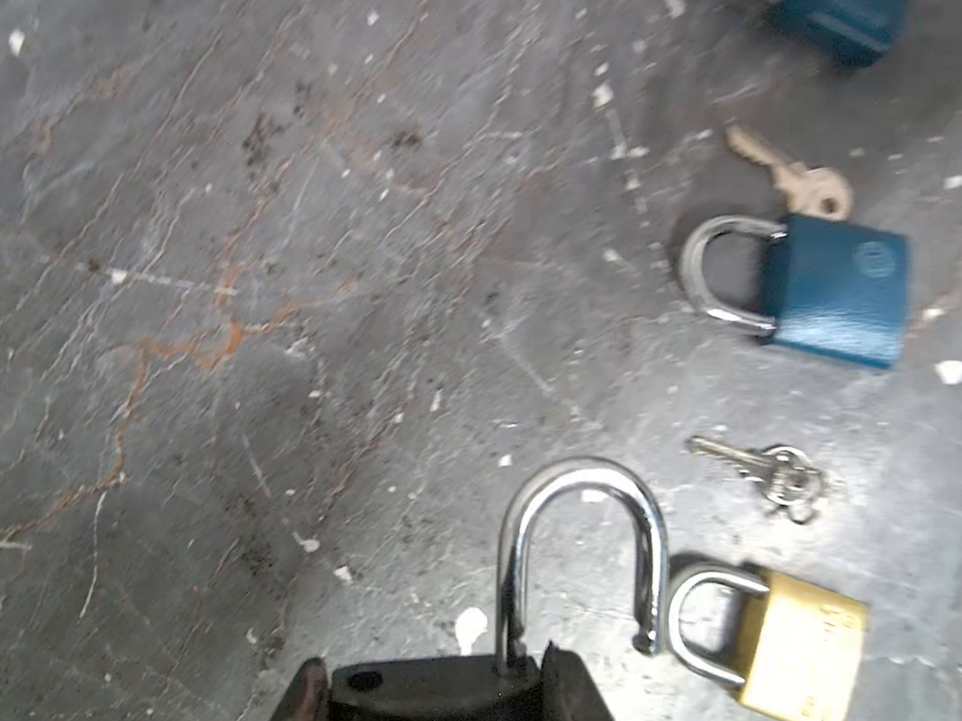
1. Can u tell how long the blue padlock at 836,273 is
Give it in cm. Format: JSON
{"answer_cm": 6.3}
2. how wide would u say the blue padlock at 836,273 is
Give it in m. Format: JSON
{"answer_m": 0.036}
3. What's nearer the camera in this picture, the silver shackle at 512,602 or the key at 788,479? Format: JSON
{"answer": "silver shackle"}
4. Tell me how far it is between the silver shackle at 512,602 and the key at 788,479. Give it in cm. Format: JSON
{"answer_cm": 12.1}
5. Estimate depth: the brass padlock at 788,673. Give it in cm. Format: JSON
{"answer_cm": 16.2}
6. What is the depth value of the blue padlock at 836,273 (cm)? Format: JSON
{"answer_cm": 16.9}
